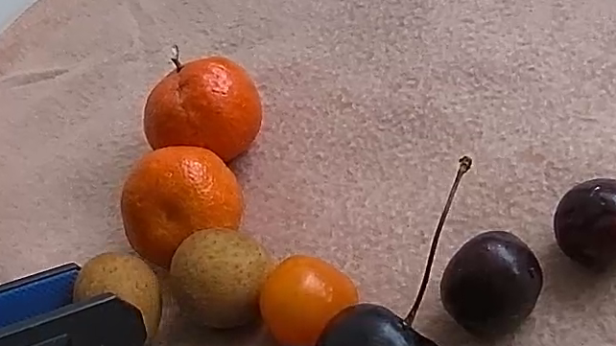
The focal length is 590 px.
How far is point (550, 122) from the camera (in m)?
0.18
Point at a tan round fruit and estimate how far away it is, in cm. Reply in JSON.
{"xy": [220, 267], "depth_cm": 14.4}
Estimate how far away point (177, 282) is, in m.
0.15
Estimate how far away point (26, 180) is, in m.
0.22
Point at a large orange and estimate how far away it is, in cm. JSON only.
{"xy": [182, 190], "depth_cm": 15.9}
